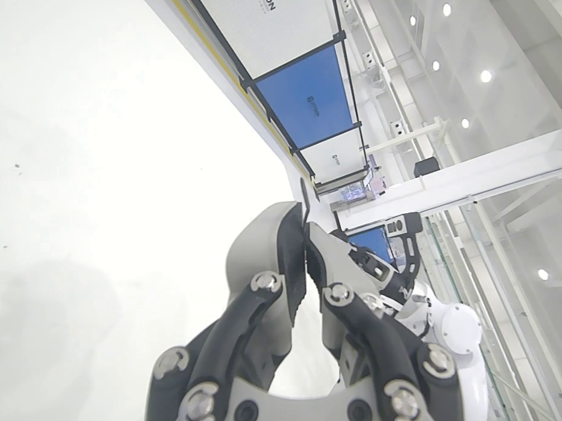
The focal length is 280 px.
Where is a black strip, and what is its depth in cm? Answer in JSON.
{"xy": [339, 36], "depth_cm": 204.5}
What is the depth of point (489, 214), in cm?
450.9
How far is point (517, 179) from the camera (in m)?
2.786
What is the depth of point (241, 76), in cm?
224.4
